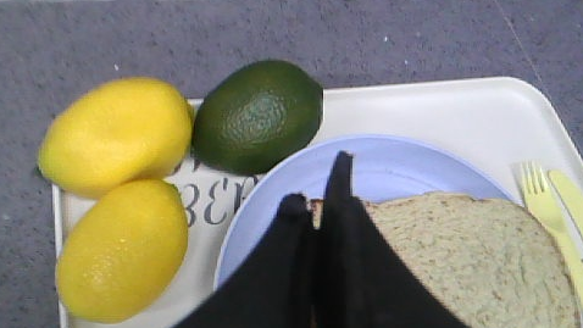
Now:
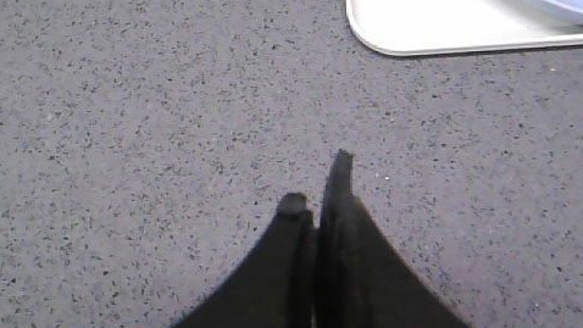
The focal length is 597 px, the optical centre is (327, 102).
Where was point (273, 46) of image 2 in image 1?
out of view
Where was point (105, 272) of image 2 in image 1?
out of view
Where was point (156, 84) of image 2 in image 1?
out of view
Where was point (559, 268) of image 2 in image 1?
out of view
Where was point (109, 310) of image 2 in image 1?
out of view
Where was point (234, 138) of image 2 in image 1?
out of view
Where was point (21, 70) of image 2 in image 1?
out of view
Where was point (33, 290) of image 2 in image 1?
out of view
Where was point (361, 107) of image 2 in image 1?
out of view
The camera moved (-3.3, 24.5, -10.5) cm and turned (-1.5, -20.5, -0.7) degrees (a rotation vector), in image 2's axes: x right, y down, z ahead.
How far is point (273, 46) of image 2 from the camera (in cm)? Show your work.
Same point in image 1: out of view, so can't triangulate
Depth ≈ 39.0 cm
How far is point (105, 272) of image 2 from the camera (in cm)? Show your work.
Same point in image 1: out of view, so can't triangulate
Depth ≈ 31.2 cm
